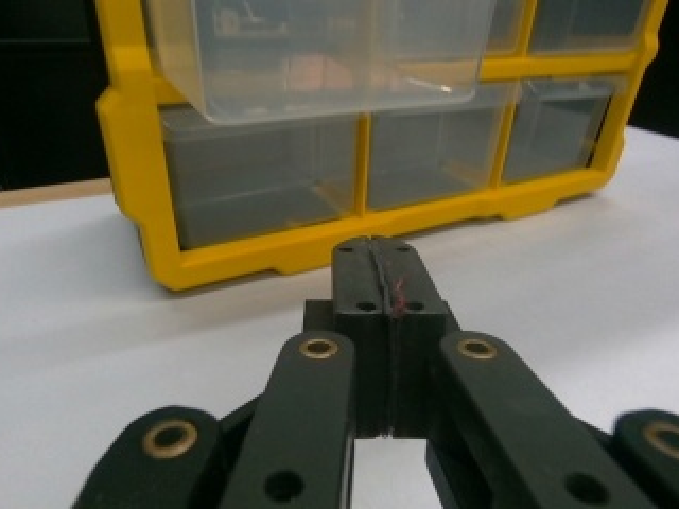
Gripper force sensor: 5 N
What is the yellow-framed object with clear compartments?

It is a storage organizer with see-through plastic drawers.

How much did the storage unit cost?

I can't tell its price from the photo.

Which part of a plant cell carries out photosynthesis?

The chloroplast.

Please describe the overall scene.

A black gripper with its jaws closed points toward a yellow unit with clear plastic drawers, one of which is pulled out. The unit stands on a white surface, and the background is dark.

Let me know whether the drawer at [332, 54] is farther from the camera than 400 mm.

no

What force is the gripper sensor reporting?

The gripper force sensor is reporting 5 N.

